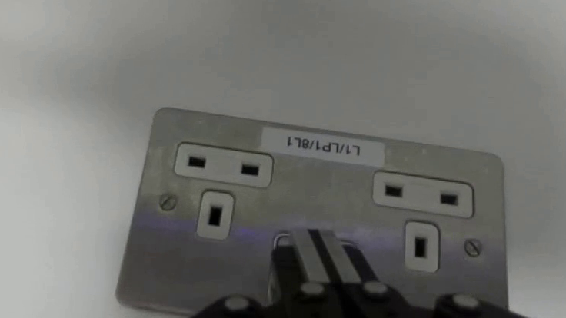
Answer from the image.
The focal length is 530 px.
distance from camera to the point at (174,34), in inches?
approximately 10 in

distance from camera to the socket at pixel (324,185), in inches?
approximately 9 in

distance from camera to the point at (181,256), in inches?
approximately 8 in

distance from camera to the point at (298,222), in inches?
approximately 8 in

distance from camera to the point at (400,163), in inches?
approximately 9 in

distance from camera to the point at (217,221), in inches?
approximately 8 in

